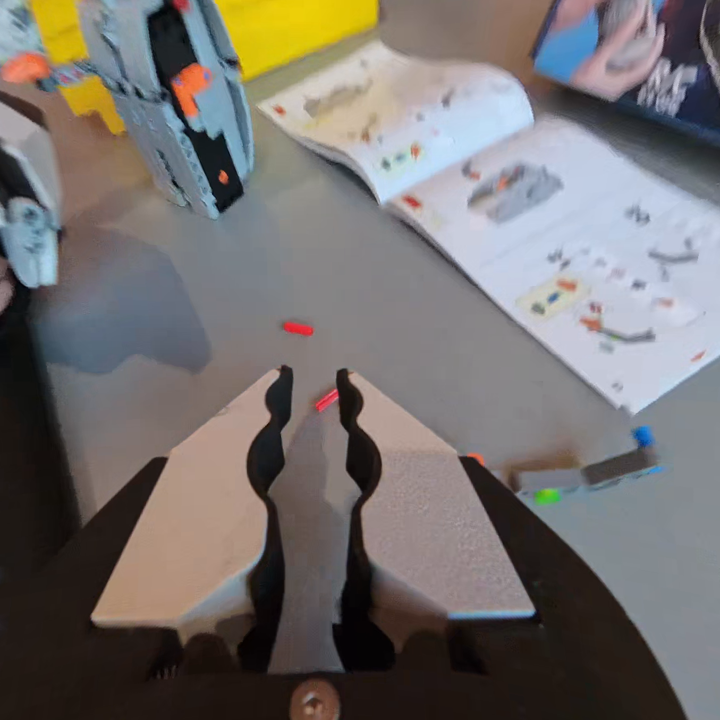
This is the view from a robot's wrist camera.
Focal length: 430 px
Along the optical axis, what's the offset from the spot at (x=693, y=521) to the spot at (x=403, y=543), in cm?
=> -9.2 cm.
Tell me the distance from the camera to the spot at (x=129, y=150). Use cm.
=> 37.3 cm.
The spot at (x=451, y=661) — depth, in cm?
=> 6.0 cm.
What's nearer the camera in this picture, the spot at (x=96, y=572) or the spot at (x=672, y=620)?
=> The spot at (x=96, y=572).
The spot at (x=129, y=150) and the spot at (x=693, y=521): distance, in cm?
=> 45.1 cm.
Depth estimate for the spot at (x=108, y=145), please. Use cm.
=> 38.1 cm.
